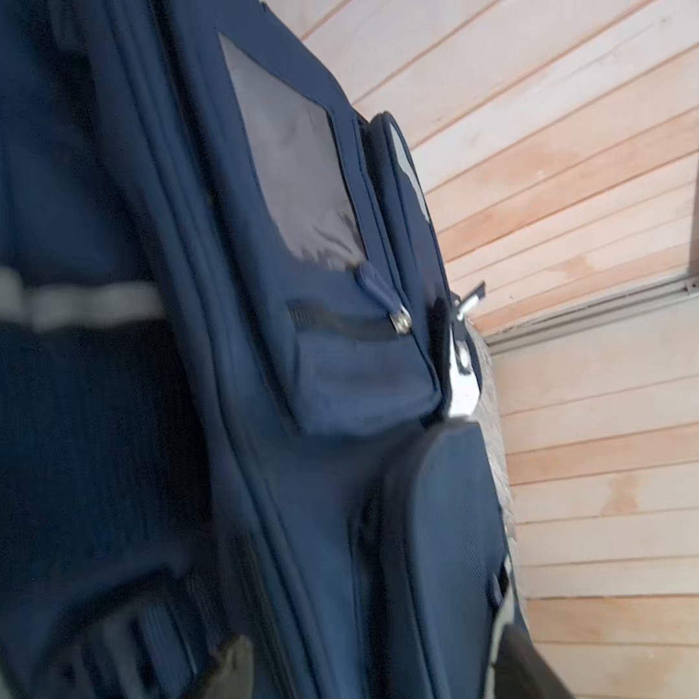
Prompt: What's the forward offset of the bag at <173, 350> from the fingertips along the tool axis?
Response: 0.069 metres

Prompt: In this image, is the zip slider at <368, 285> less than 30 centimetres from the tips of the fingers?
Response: yes

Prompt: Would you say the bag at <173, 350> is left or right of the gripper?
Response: left

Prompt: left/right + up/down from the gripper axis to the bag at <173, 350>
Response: 0.061 metres to the left, 0.039 metres up

